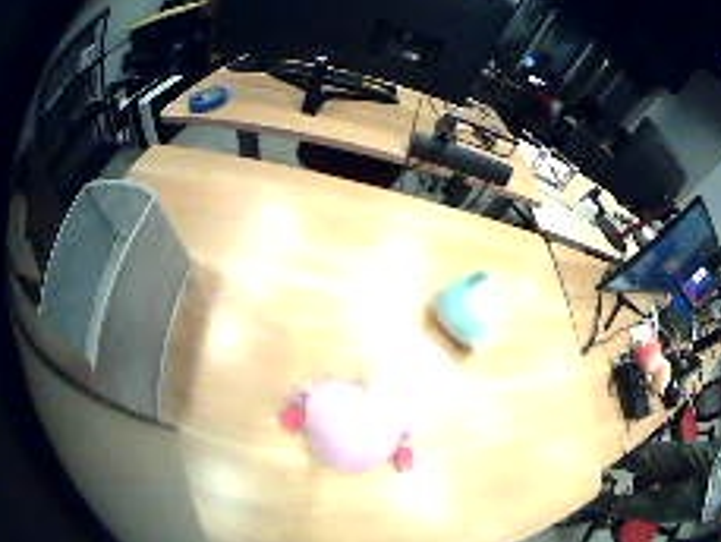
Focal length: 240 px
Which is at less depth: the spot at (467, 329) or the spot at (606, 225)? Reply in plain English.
Comparing how far the spot at (467, 329) and the spot at (606, 225) are from the camera, the nearer is the spot at (467, 329).
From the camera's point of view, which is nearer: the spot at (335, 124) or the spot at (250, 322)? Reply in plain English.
Of the spot at (335, 124) and the spot at (250, 322), the lower depth value goes to the spot at (250, 322).
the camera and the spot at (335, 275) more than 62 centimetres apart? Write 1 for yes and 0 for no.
0
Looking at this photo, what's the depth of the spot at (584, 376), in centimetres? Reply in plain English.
The estimated depth of the spot at (584, 376) from the camera is 37.1 centimetres.
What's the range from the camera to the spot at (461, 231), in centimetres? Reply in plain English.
The spot at (461, 231) is at a depth of 53.5 centimetres.
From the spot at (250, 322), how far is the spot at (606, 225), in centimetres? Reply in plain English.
distance from the spot at (250, 322) to the spot at (606, 225) is roughly 144.8 centimetres
